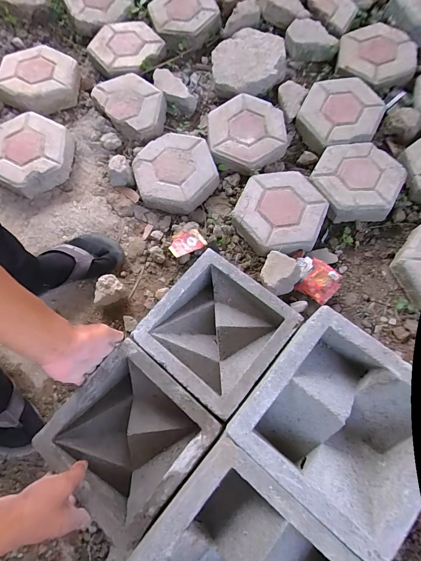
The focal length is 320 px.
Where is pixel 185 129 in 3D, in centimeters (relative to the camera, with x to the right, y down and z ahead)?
(-6.8, -41.9, 88.7)

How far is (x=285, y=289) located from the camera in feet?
2.273

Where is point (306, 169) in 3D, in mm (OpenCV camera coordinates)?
(258, -298, 861)

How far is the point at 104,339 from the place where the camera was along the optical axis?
1.476 ft

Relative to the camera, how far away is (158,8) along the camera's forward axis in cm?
95.0

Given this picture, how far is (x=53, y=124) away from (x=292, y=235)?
64.9 centimetres

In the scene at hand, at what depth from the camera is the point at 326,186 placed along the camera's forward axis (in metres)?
0.766

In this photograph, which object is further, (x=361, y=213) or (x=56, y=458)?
(x=361, y=213)

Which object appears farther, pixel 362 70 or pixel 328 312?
pixel 362 70

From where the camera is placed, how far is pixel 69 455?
46.4cm

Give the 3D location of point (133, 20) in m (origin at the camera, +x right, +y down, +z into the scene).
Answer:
(-0.228, -0.776, 0.955)

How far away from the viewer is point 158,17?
0.952 m

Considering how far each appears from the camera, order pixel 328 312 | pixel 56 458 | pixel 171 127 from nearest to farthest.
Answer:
pixel 328 312
pixel 56 458
pixel 171 127

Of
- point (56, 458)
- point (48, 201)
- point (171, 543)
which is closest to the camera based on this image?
point (171, 543)

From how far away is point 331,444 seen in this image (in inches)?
15.42

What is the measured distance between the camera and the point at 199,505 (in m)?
0.345

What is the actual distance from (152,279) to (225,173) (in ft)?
1.128

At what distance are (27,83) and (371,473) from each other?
1099mm

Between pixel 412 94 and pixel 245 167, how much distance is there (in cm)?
51.9

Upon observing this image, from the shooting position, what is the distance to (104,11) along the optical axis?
0.933 metres

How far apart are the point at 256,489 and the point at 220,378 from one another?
17.4 centimetres

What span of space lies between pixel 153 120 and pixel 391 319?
29.63 inches
